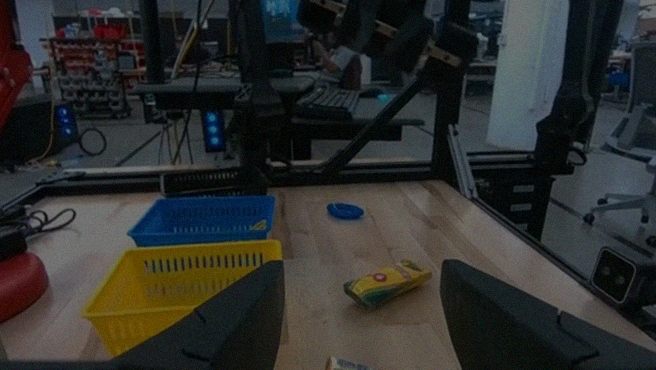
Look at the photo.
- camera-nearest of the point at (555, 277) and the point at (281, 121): The point at (555, 277).
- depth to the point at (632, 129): 80 in.
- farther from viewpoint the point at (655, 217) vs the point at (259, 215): The point at (655, 217).
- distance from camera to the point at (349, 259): 19 in.
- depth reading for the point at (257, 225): 21 in.
